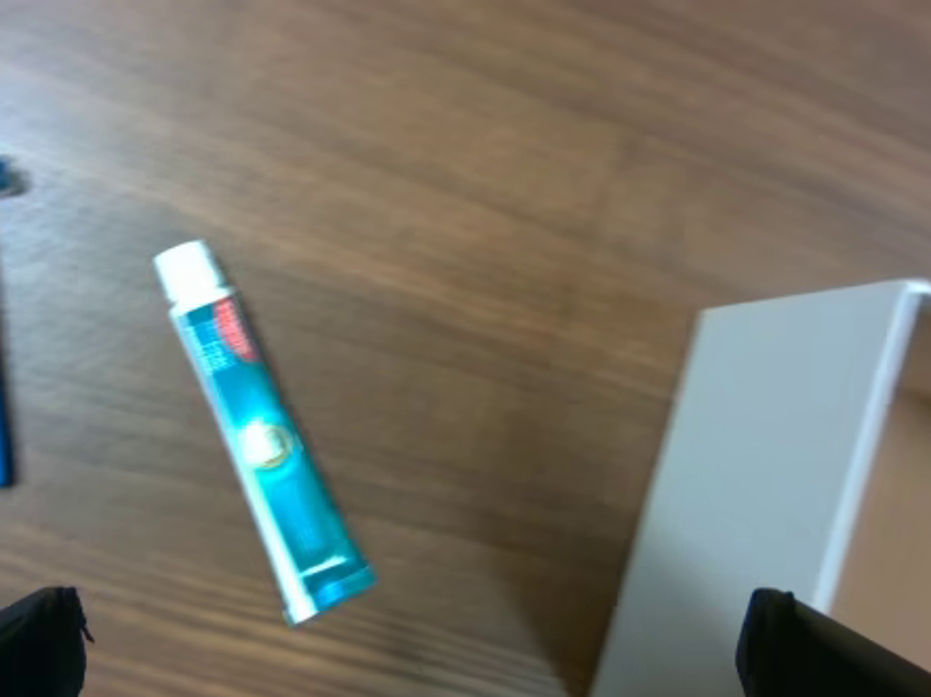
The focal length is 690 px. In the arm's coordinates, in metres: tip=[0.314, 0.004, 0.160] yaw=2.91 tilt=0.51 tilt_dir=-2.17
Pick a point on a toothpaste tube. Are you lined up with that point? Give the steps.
Toothpaste tube: pixel (323, 571)
Spot straight below the gripper: (326, 476)
Gap right in the picture ≈ -0.002 m
Gap up in the picture ≈ -0.035 m
Picture right, in the arm's axes = (cos(yaw), sin(yaw)) = (cos(2.91), sin(2.91)) = (-0.973, 0.230)
Picture up, in the arm's axes = (-sin(yaw), cos(yaw)) = (-0.230, -0.973)
Move = gap right × picture right + gap up × picture up = -0.002 × (-0.973, 0.230) + (-0.035) × (-0.230, -0.973) = (0.010, 0.034) m
Goal = tip + move = (0.314, 0.004) + (0.010, 0.034) = (0.324, 0.038) m
Distance to move = √(0.010² + 0.034²) = 0.035 m
Lined up (within 0.02 m)? 0.035 ≥ 0.02, so no
